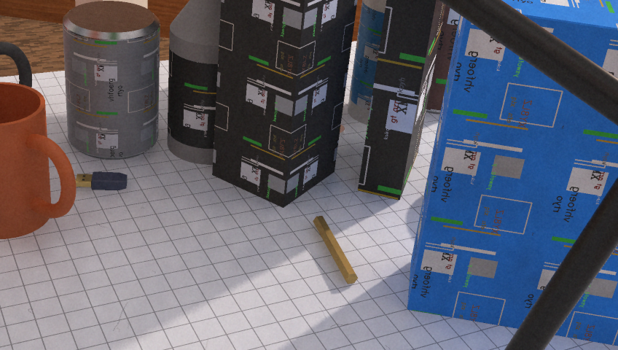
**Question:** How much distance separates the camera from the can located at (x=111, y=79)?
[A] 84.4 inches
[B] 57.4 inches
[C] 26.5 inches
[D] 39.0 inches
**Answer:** C

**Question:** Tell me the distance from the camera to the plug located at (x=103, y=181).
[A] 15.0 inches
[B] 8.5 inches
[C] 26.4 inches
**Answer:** C

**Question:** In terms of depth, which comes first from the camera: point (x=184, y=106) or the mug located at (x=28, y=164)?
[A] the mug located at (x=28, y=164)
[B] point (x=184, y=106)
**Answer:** A

